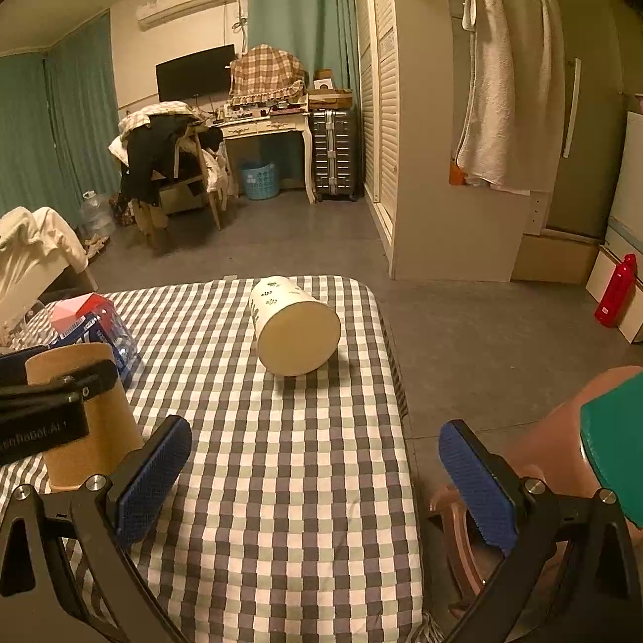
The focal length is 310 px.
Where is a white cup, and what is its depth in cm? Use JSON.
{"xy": [298, 331], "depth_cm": 24.6}
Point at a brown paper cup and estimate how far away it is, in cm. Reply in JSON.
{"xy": [114, 434], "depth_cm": 15.6}
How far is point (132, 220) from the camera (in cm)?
233.5
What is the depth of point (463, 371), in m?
0.932
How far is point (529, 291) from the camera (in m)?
1.237
